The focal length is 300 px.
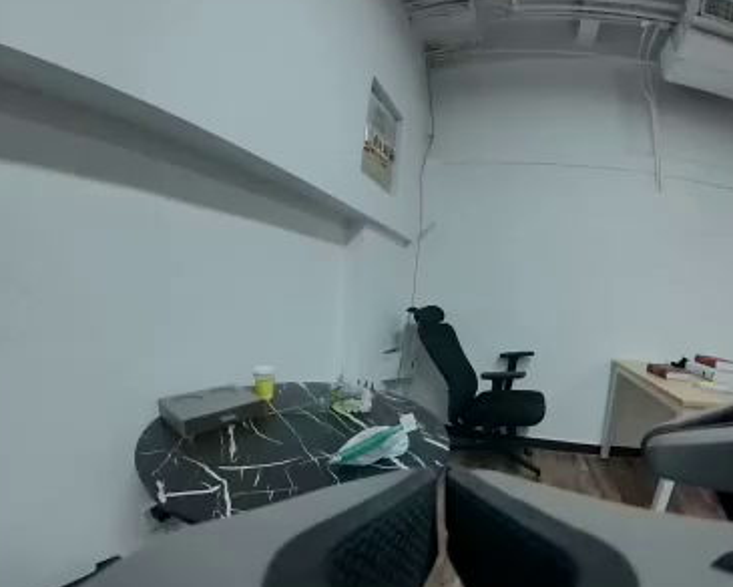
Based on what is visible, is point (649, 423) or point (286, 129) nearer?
point (286, 129)

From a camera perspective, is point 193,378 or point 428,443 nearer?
point 428,443

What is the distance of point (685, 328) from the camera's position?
136.4 cm

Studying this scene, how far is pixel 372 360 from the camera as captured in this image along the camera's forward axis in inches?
73.54

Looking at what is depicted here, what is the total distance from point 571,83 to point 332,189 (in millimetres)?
2108

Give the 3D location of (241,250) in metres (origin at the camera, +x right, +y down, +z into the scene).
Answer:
(-0.448, -0.156, 1.094)

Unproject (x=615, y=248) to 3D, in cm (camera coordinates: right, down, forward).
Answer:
(166.5, -34.9, 162.7)

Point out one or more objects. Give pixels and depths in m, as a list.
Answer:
- pouch [374,443]: 0.552 m

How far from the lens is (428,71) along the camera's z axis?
2245 millimetres

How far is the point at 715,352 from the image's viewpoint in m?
1.233

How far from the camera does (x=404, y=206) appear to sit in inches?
79.62

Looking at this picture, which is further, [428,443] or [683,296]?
[683,296]

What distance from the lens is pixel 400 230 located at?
199.3 centimetres

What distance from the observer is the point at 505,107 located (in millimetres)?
2006

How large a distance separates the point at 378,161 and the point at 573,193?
1.357 meters

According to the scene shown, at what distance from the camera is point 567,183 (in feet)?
5.879

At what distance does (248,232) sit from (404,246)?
1.326 m

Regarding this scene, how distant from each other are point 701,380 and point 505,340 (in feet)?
4.189
